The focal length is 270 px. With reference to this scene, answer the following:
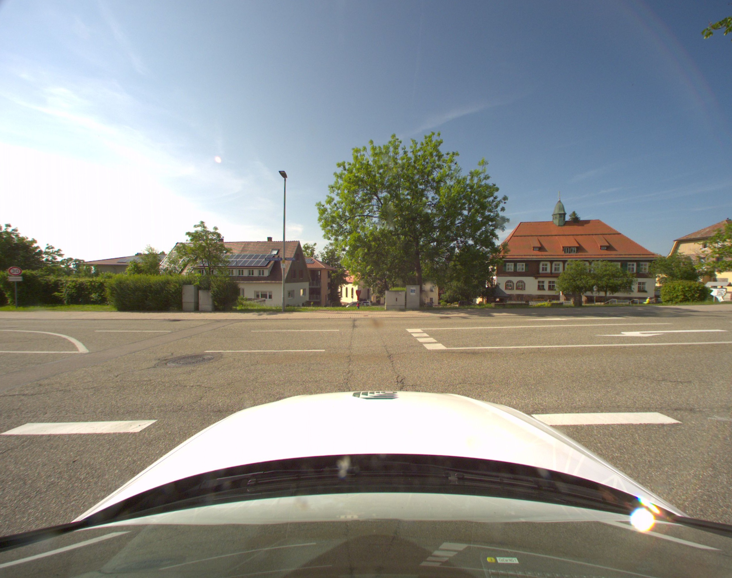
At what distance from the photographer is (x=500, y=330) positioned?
9222 mm

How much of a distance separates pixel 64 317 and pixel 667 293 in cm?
4386

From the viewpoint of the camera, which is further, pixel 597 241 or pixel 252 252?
pixel 597 241

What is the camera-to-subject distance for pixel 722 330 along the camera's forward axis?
9005mm

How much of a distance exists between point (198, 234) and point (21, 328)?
8.38 meters

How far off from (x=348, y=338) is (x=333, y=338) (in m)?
0.45

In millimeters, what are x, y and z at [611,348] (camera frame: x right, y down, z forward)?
(5876, 1472, 6689)

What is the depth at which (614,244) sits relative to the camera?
53335 millimetres

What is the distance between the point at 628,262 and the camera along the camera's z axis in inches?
2014

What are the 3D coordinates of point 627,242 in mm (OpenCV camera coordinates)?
(49698, -8684, 53177)

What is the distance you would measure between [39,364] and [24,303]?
25474 millimetres

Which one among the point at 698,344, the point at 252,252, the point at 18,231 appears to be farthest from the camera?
the point at 252,252

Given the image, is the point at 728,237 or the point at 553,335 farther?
the point at 728,237

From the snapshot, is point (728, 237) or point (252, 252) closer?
point (728, 237)

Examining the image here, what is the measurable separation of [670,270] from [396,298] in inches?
2172

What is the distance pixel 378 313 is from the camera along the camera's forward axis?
14.3m

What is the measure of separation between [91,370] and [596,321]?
15.8 metres

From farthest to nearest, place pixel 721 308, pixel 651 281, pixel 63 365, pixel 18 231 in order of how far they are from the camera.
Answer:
pixel 651 281
pixel 18 231
pixel 721 308
pixel 63 365

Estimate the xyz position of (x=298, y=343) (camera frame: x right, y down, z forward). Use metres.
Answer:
(-1.97, 1.51, 7.45)

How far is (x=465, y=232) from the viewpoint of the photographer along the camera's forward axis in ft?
55.1

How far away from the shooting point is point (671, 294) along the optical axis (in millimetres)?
23549

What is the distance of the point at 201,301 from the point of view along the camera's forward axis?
620 inches

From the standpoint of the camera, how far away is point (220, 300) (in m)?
15.9
